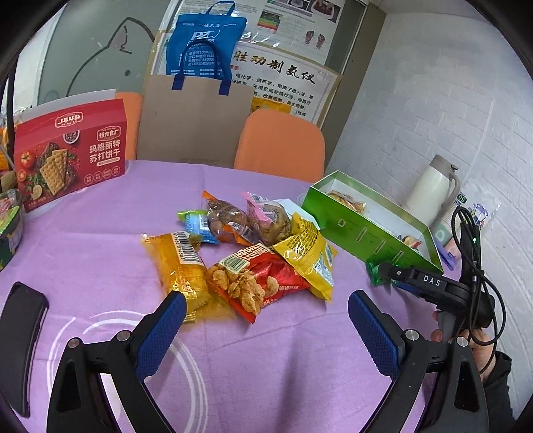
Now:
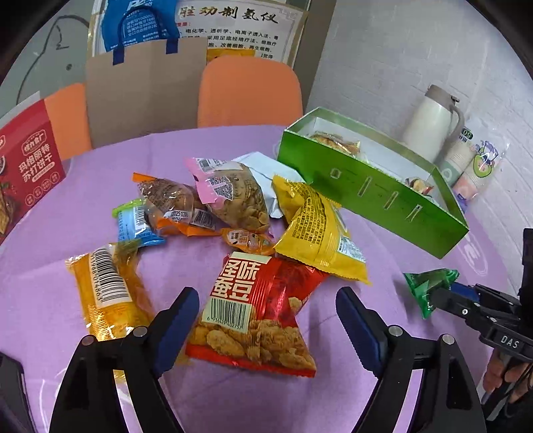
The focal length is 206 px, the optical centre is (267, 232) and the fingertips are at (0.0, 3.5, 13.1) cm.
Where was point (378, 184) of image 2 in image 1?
[371, 233]
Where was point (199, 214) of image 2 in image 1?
[247, 230]
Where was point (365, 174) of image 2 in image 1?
[363, 225]
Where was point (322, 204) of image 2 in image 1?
[316, 236]
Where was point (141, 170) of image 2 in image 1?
[204, 190]
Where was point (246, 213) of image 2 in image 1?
[279, 236]
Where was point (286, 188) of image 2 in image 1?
[299, 222]
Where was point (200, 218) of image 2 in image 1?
[247, 233]
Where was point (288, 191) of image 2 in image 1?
[299, 224]
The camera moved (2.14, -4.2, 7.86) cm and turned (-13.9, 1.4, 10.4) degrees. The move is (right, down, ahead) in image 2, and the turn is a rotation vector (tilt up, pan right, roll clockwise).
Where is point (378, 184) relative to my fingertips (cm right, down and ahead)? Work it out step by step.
Same point in image 1: (371, 233)
Lens distortion: too large to triangulate
Estimated depth ≈ 20.2 cm
Right of the camera ≈ 12.4 cm
Down from the camera ≈ -5.3 cm
Offset = (right, down, depth) − fingertips = (12.4, -5.3, 20.2) − (0.0, 3.5, 13.1) = (12.4, -8.8, 7.1) cm
Between the fingers? no
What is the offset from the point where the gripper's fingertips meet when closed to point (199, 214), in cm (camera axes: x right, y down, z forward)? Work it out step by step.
Same point in image 1: (247, 230)
Lens distortion: too large to triangulate
Estimated depth ≈ 16.2 cm
Right of the camera ≈ -5.6 cm
Down from the camera ≈ -1.5 cm
Offset = (right, down, depth) − fingertips = (-5.6, -1.5, 16.2) − (0.0, 3.5, 13.1) = (-5.6, -5.0, 3.1) cm
Between the fingers? no
